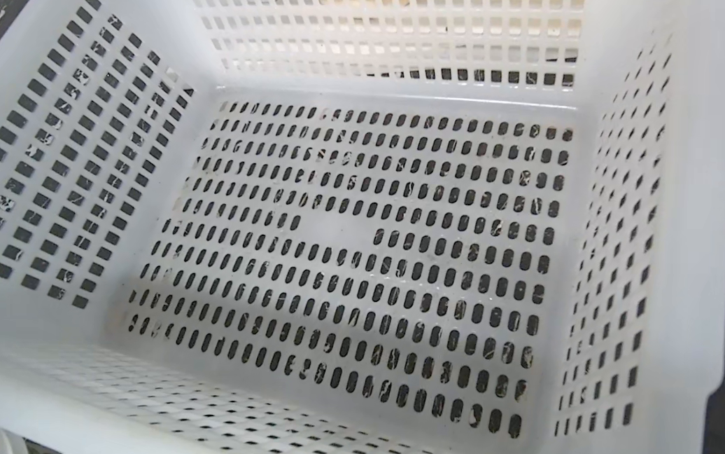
[INFO] white basket (x, y): (700, 211)
